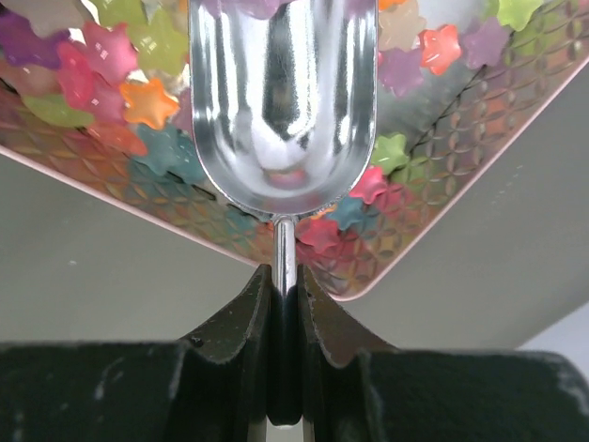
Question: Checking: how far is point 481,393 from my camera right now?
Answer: 0.031 m

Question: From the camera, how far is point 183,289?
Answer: 0.205 m

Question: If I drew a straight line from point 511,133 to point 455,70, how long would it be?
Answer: 0.045 m

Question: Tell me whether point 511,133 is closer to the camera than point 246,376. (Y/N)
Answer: N

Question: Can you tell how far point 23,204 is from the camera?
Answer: 0.158 m

